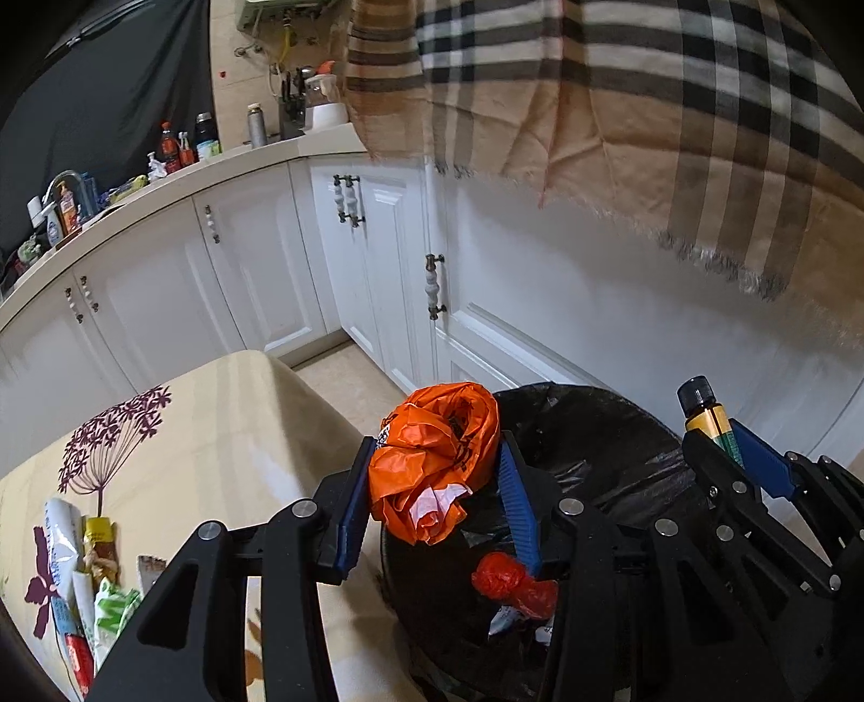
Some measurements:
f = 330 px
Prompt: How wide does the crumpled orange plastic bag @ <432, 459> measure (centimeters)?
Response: 3.9 centimeters

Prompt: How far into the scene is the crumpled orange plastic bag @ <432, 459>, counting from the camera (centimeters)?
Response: 9.8 centimeters

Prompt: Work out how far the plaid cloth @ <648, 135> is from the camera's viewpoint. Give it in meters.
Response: 0.148 meters

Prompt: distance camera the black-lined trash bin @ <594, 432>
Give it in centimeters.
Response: 29.8 centimeters

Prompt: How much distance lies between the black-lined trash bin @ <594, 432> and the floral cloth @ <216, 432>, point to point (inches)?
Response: 12.8 inches

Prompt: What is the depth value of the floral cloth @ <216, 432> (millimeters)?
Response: 182 millimeters

